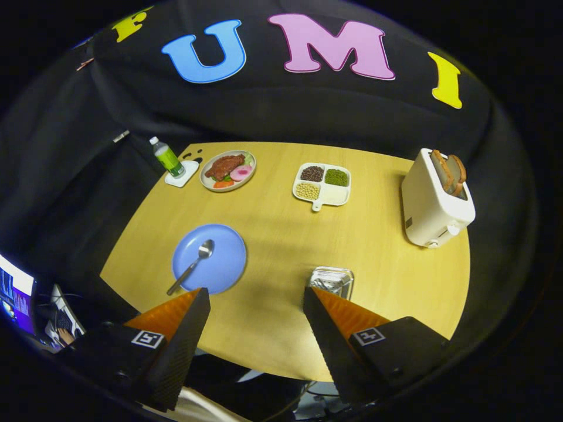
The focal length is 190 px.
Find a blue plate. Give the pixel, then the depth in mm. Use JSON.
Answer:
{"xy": [221, 261], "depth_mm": 425}

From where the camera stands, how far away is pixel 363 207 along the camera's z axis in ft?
1.587

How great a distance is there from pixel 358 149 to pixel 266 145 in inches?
14.51

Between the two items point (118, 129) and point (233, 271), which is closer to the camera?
point (233, 271)

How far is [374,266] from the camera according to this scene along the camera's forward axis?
377 millimetres

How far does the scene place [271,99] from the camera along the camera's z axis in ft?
1.868

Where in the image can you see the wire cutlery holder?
[331,281]

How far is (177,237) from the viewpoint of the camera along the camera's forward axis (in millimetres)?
489

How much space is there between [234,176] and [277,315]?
1.575ft

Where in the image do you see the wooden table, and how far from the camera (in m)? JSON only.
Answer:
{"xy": [277, 234], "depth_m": 0.467}

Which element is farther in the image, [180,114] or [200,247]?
[180,114]

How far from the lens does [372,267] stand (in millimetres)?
378

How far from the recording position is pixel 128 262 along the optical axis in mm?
440

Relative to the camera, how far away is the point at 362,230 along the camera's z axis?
0.443m

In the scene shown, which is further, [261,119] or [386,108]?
[261,119]

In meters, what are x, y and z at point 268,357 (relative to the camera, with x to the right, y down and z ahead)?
(-0.013, 0.337, 0.275)

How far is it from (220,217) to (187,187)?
0.726ft

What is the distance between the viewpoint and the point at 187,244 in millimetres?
456

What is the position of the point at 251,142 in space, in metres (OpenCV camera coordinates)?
(-0.120, -0.336, 0.760)

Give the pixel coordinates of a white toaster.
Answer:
(435, 199)

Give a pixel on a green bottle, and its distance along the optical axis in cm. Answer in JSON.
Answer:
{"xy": [167, 157], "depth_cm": 57.4}

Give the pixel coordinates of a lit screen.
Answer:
(12,287)

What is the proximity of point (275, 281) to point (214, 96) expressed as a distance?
2.450 feet
